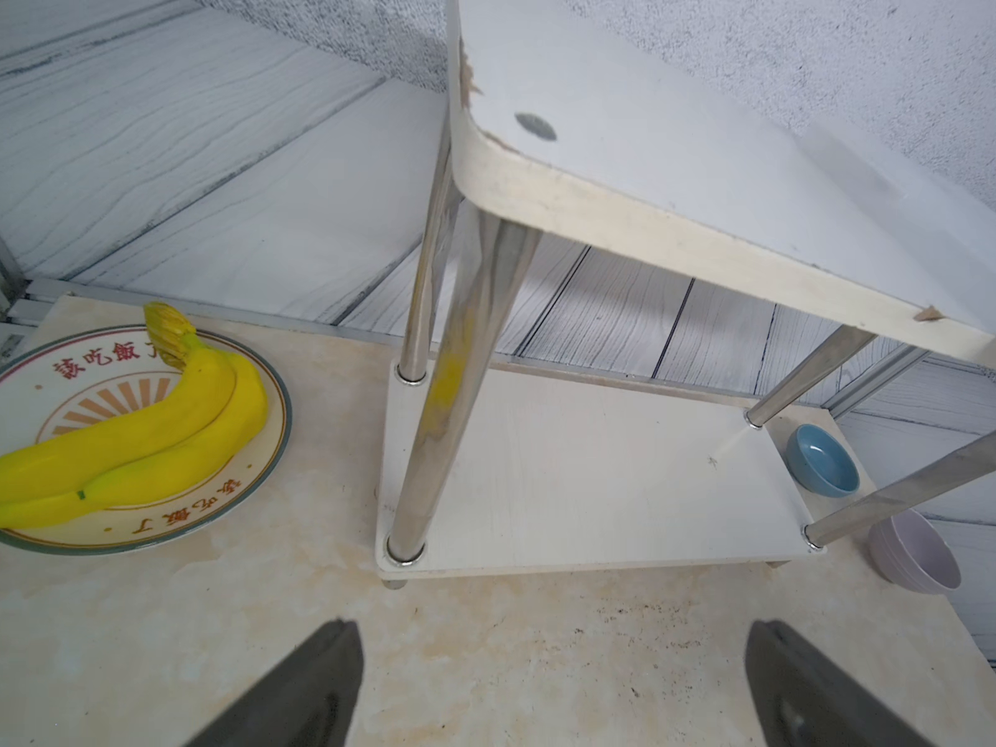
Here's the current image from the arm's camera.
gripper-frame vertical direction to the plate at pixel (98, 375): Down.
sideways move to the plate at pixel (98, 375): 0.37 m to the left.
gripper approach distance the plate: 0.25 m.
